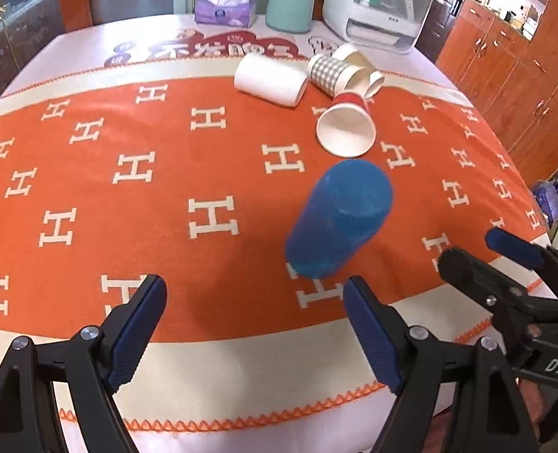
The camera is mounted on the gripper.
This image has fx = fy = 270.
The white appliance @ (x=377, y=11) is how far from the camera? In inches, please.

18.3 inches

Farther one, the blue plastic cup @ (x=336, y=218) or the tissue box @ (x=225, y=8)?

the tissue box

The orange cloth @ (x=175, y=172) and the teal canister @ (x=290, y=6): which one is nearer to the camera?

the orange cloth

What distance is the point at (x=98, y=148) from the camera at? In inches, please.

10.9 inches

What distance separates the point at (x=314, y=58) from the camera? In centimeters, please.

37.4 centimeters

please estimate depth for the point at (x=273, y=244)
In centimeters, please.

26.3 centimeters

